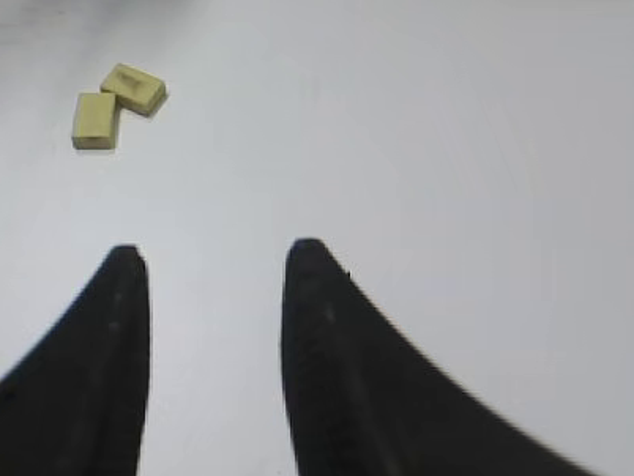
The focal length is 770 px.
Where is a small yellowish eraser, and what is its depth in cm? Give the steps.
Location: (139, 93)
Endpoints: (107, 76), (159, 102)
Size in pixels = √((159 - 107)² + (102 - 76)²) = 58 px
Physical size ≈ 3.2 cm
Depth = focal length · physical size / size in pixels = 770 · 3.2 / 58 = 42.5 cm
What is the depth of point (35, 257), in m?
0.363
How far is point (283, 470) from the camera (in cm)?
30.2
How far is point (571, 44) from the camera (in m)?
0.431
